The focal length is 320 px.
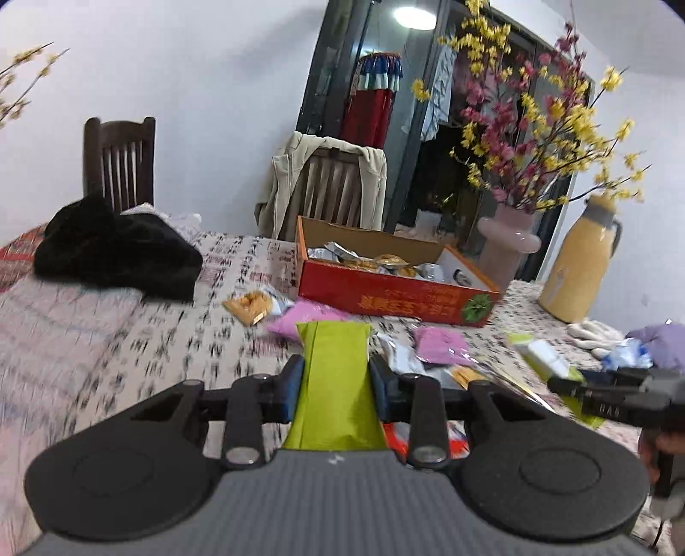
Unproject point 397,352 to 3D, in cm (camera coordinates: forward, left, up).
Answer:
(34.9, -6.7, -7.6)

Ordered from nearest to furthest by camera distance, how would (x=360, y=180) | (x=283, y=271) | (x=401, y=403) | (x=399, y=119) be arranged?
1. (x=401, y=403)
2. (x=283, y=271)
3. (x=360, y=180)
4. (x=399, y=119)

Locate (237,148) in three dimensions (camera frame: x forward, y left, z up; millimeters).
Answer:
(1663, 572, 779)

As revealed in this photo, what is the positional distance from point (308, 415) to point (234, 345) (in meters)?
0.25

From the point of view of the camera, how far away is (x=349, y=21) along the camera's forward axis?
4.865ft

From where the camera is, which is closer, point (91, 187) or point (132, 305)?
point (132, 305)

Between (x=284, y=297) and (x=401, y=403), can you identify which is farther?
(x=284, y=297)

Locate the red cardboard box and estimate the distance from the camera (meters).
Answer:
[398, 299], 0.453 meters

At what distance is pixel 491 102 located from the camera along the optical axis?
20.01 inches

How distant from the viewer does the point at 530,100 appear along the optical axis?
385 millimetres

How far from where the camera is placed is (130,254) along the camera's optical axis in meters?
0.37

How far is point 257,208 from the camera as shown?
1401 millimetres

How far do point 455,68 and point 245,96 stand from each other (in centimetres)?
180.4

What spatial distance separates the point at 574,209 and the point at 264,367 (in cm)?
301.7

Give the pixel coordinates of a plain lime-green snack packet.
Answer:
(334, 341)

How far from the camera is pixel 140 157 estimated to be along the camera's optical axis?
885 millimetres

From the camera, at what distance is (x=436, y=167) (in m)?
3.49

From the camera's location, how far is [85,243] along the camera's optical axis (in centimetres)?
33.0

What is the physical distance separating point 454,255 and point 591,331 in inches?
14.78

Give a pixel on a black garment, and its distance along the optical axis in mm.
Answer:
(115, 252), 353 mm
